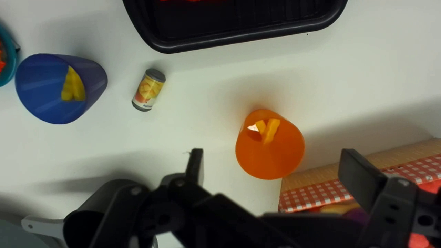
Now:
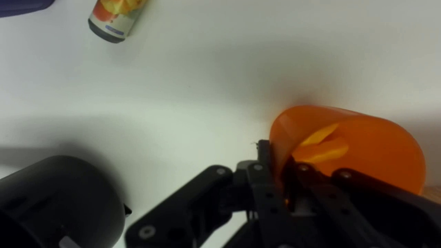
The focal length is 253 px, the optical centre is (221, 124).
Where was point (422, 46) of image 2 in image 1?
[310, 94]
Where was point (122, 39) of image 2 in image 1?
[150, 109]
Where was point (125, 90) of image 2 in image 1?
[152, 134]
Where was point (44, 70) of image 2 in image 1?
[100, 129]
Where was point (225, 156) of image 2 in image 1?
[217, 164]
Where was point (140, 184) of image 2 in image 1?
hidden
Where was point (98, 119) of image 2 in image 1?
[136, 153]
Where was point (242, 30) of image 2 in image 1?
[217, 95]
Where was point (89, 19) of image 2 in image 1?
[132, 102]
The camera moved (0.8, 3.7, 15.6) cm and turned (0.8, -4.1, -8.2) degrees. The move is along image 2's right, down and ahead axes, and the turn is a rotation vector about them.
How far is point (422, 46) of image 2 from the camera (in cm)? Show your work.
In image 1: (310, 94)
Lens distortion: small
Corrected for the turn = (310, 94) rotated by (-0.8, 4.1, 8.2) degrees = (334, 111)
Disparity in x = 334 - 422 = -88 px
Pixels from centre = 334 - 221 = 113 px
Depth = (focal length * move right - pixels from centre * move ahead) / disparity = (253 * 0.8 - 113 * 15.6) / (-88) = (202.4 - 1762.8) / (-88) = -1560.4 / (-88) = 17.7 cm
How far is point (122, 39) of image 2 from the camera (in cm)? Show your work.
In image 1: (150, 109)
Lens distortion: small
Corrected for the turn = (150, 109) rotated by (-0.8, 4.1, 8.2) degrees = (172, 104)
Disparity in y = 104 - 39 = 65 px
Pixels from centre = 104 - 124 = -20 px
Depth = (focal length * move down - pixels from centre * move ahead) / disparity = (253 * 3.7 - (-20) * 15.6) / 65 = (936.1 - (-312)) / 65 = 1248.1 / 65 = 19.2 cm
